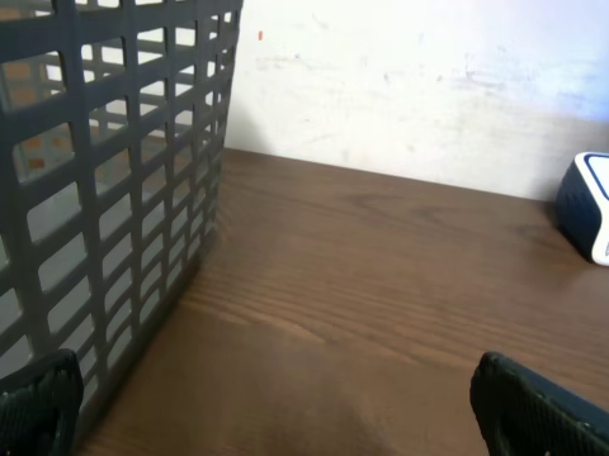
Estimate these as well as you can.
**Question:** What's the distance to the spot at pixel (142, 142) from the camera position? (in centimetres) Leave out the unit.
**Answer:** 19.6

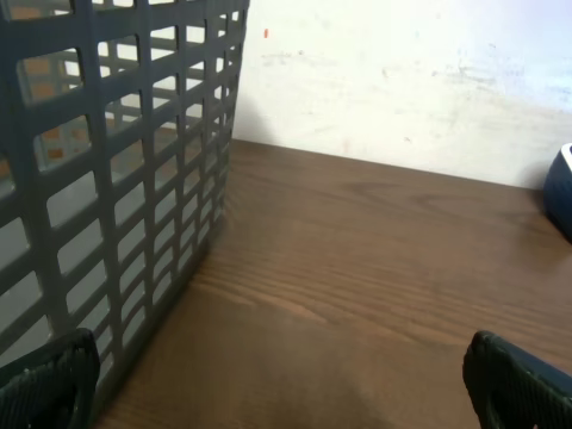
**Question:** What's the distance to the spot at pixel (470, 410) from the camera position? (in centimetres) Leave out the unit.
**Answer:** 26.4

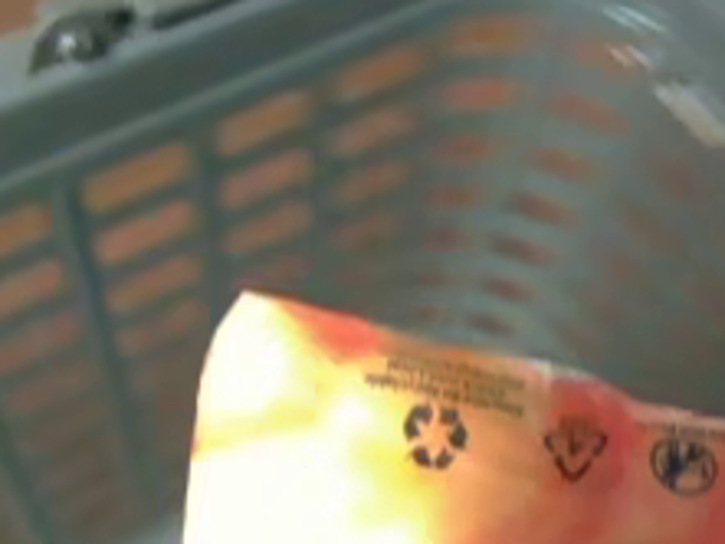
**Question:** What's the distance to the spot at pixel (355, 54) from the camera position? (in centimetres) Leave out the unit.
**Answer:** 27.1

